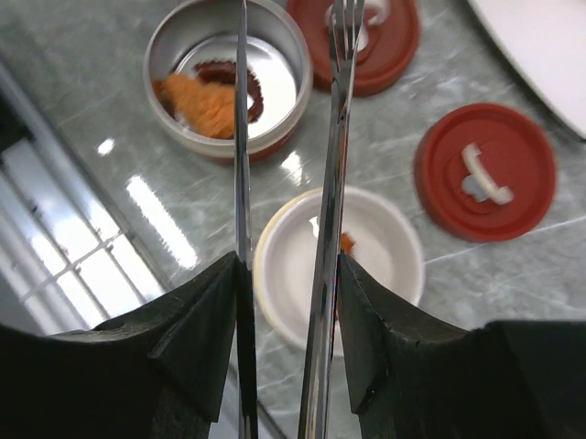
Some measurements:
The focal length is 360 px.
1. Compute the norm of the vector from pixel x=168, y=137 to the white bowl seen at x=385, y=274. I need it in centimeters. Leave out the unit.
20.4
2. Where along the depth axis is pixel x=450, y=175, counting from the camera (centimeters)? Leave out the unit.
28.9
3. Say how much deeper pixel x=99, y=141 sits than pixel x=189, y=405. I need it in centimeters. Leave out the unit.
20.5
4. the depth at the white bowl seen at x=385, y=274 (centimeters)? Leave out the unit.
27.3
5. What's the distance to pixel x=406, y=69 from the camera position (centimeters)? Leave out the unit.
30.4
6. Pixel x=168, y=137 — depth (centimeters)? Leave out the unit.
29.2
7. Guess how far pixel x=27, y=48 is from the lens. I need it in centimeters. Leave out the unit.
29.2
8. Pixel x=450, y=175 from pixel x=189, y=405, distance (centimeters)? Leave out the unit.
26.5
